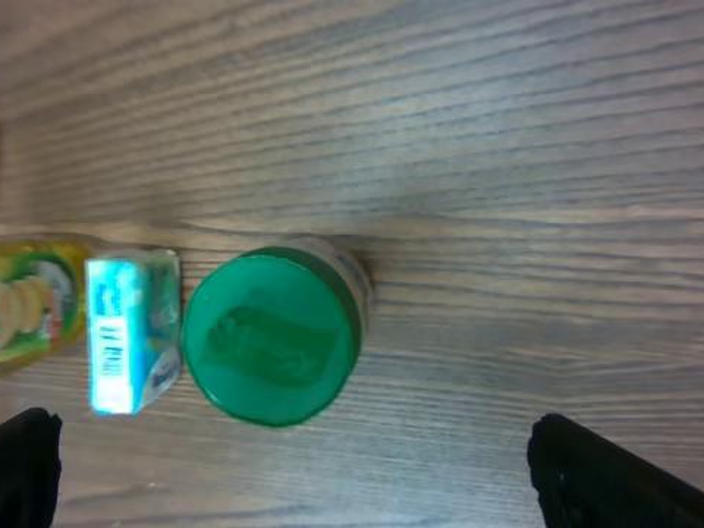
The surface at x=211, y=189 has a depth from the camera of 253 mm.
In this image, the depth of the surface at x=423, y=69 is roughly 232 mm.
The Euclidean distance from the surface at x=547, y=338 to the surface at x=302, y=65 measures 182 mm.
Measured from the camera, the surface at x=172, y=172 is 255 mm away.
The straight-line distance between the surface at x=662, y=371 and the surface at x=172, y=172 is 265 mm.
